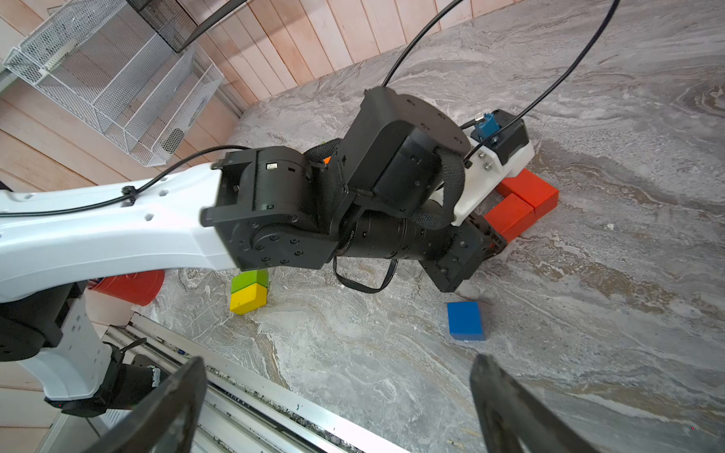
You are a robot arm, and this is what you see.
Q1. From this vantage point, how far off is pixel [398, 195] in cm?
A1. about 19.0 cm

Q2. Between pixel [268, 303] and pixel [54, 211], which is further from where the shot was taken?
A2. pixel [268, 303]

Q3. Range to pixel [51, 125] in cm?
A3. about 54.2 cm

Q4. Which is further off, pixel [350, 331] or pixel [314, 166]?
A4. pixel [350, 331]

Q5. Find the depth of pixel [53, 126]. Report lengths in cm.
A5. about 54.5 cm

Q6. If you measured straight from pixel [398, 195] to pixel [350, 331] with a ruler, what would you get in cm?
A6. about 23.6 cm

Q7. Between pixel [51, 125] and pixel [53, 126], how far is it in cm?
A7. about 0.4 cm

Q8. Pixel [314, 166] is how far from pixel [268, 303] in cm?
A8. about 31.4 cm

